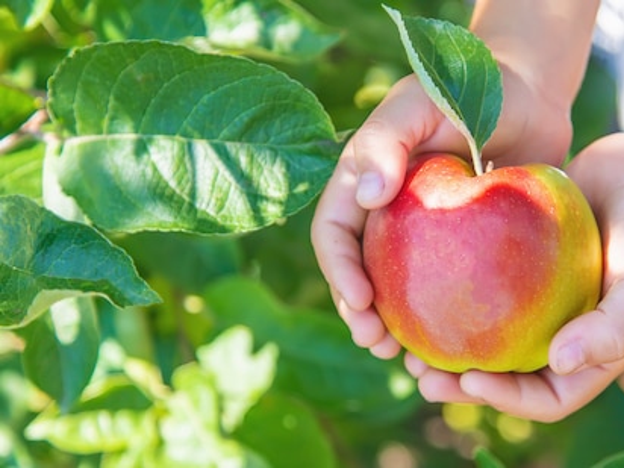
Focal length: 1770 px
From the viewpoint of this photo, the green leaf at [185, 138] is 22.8 inches away.
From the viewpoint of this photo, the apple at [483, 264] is 22.3 inches away.
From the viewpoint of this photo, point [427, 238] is 22.5 inches away.
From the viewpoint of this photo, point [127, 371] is 27.2 inches away.
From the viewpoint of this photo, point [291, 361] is 27.4 inches away.
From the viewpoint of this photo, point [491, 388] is 23.4 inches away.
